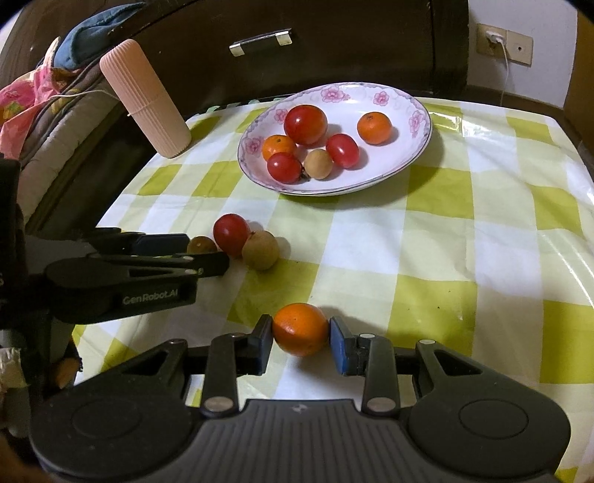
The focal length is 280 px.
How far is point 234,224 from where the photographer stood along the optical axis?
0.696 ft

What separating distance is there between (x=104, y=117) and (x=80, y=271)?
43.2cm

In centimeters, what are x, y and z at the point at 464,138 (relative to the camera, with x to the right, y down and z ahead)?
(16.4, -11.9, 21.9)

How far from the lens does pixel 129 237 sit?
189mm

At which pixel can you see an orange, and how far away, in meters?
(300, 328), 0.131 meters

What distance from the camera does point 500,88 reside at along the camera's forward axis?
51.3 cm

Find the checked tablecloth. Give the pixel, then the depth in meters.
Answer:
[463, 260], 0.167 meters

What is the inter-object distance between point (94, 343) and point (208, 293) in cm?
14.8

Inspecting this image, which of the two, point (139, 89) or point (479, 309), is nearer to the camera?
point (479, 309)

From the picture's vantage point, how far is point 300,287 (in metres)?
0.197

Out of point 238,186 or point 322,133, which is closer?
point 322,133

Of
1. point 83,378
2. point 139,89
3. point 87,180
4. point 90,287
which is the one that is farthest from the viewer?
point 87,180

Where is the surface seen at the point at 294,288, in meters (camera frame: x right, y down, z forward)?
(-0.004, 0.021, 0.198)

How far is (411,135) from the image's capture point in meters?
0.221

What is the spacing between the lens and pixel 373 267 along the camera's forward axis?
0.188 m

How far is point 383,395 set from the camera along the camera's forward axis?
0.200ft

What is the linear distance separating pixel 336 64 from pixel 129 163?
40.7 cm

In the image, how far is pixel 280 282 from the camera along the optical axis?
20.3 centimetres

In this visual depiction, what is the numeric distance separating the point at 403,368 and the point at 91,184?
50.8 cm
